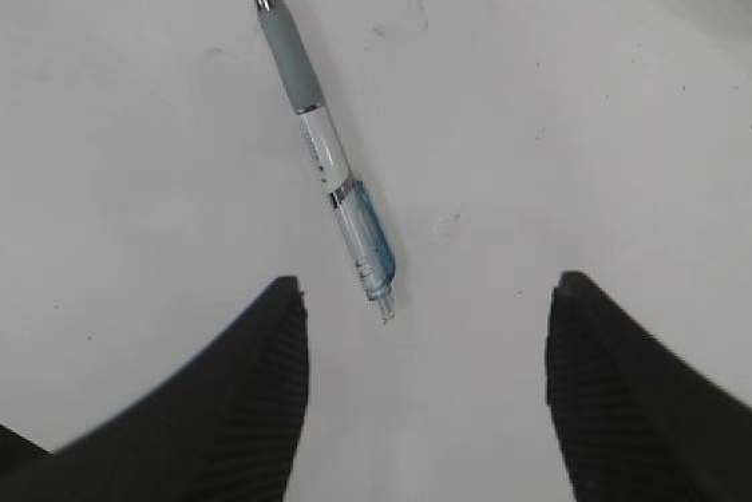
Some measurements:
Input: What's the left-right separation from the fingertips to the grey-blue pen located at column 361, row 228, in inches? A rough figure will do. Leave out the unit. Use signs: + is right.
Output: -1
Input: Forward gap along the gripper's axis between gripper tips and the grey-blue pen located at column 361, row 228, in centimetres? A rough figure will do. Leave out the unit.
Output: 13
